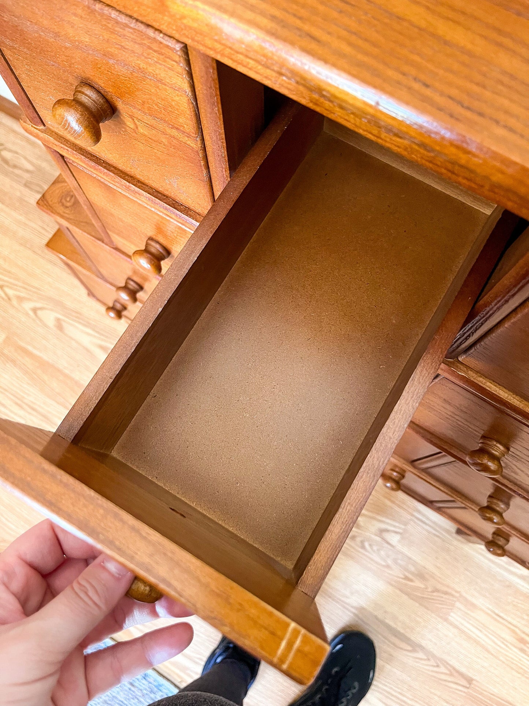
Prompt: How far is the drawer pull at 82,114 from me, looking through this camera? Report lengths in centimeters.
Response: That's 45.7 cm.

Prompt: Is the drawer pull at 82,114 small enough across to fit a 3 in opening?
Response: Yes

